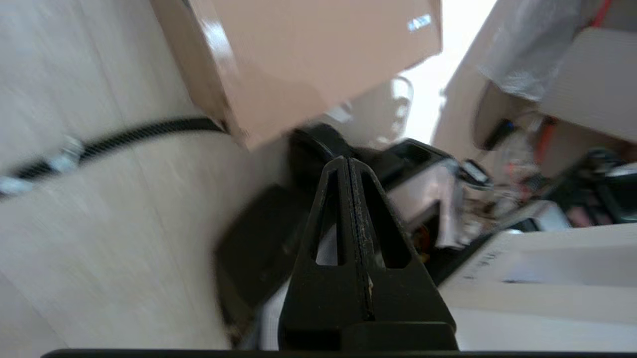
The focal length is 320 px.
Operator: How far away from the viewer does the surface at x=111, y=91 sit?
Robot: 41.7 centimetres
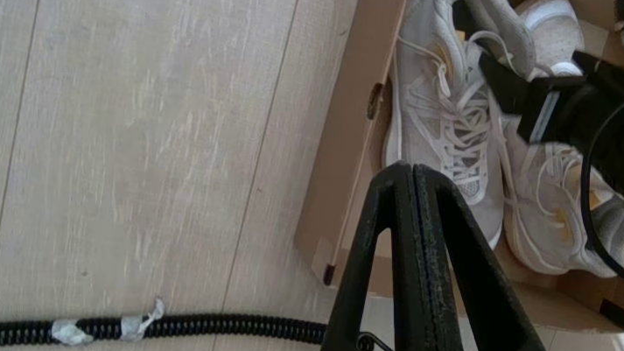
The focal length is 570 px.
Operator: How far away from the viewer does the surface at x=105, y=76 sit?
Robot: 51.1 centimetres
